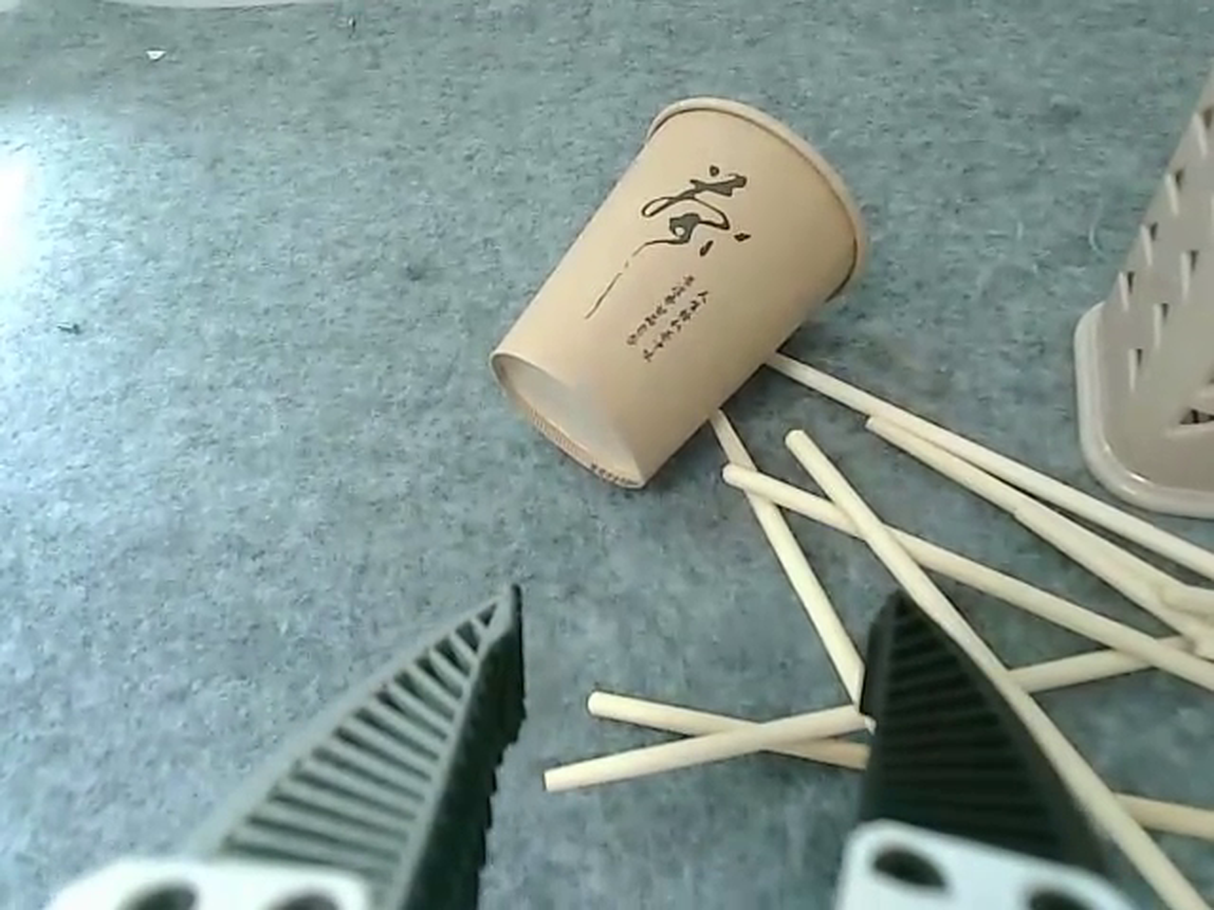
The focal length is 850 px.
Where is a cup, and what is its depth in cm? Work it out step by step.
Pixel: (683, 285)
Opposite edges: (556, 443), (801, 138)
Apparent span = sqrt((801 - 556)**2 + (443 - 138)**2) = 391 px
True span ~ 9.4 cm
Distance = focal length * true span / apparent span = 850 * 9.4 / 391 = 20.4 cm
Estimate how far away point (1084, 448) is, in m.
0.21
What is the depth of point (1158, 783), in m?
0.17
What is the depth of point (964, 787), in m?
0.09
